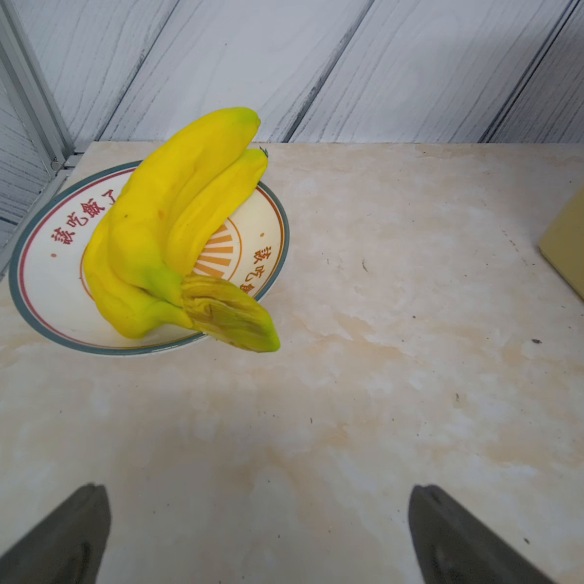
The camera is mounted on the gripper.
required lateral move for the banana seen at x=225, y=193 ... left
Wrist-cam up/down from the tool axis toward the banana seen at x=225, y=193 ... up
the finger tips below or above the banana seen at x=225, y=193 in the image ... below
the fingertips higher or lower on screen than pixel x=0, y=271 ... lower
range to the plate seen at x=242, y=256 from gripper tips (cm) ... 18
